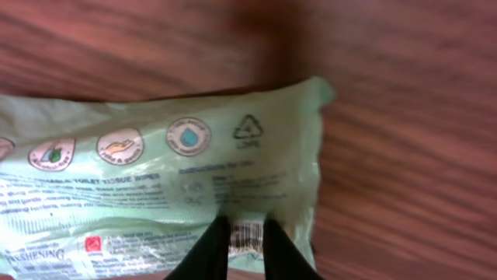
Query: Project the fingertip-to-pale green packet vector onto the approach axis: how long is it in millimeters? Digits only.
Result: 8
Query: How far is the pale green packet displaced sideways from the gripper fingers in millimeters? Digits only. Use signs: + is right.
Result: -45
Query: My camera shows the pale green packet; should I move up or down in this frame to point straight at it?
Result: up
